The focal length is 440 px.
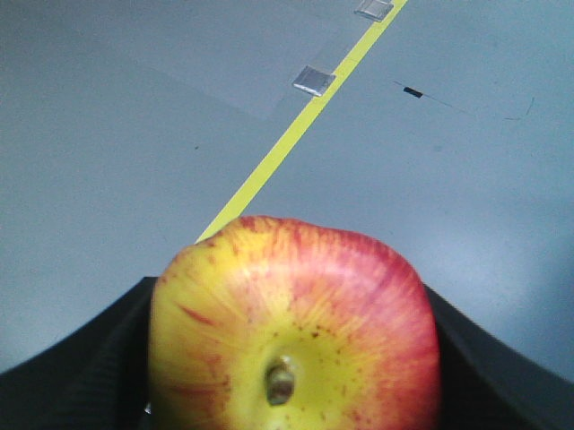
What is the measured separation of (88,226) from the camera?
130.2cm

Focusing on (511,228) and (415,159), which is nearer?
(511,228)

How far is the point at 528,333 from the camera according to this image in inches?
43.53

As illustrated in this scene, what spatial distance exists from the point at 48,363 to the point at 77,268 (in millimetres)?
1289

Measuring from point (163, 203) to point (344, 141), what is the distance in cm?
60.3

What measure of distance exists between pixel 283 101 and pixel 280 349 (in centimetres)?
149.0

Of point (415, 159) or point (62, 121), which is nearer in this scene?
point (415, 159)

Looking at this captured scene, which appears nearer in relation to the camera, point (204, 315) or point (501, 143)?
point (204, 315)

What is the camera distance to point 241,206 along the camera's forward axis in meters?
1.321

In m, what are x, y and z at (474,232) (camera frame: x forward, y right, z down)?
(1.251, 0.527, 0.091)

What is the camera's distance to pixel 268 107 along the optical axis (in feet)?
4.980

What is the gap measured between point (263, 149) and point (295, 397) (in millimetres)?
1355

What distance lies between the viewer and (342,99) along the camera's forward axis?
60.19 inches

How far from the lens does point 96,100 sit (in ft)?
5.118

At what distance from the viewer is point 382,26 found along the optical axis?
171.6 centimetres

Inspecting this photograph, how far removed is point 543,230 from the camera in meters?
1.247

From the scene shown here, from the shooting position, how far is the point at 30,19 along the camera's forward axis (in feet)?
5.908

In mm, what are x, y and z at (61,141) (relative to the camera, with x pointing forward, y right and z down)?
(1470, -745, -193)

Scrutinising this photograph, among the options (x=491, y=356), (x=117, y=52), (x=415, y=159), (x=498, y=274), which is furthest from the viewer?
(x=117, y=52)

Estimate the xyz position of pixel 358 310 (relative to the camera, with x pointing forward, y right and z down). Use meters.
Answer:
(0.090, 0.014, 0.022)

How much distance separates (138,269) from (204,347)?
1.219 metres

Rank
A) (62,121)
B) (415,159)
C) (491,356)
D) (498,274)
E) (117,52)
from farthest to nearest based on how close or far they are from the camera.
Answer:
(117,52)
(62,121)
(415,159)
(498,274)
(491,356)

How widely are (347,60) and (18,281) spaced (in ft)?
4.178
